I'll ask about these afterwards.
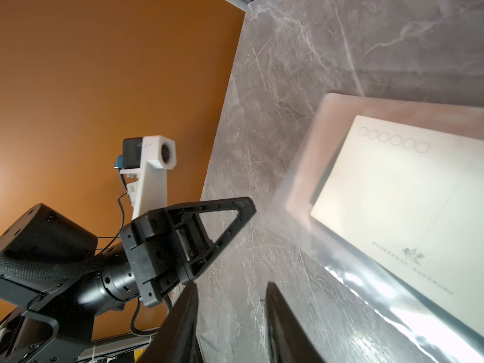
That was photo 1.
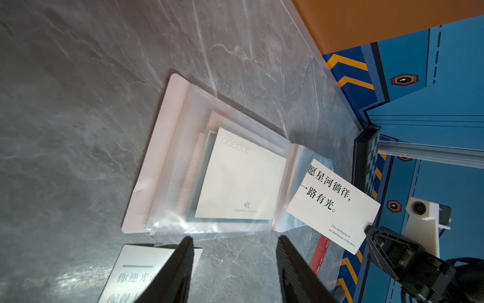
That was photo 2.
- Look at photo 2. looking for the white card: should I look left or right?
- right
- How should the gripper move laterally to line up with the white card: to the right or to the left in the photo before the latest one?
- right
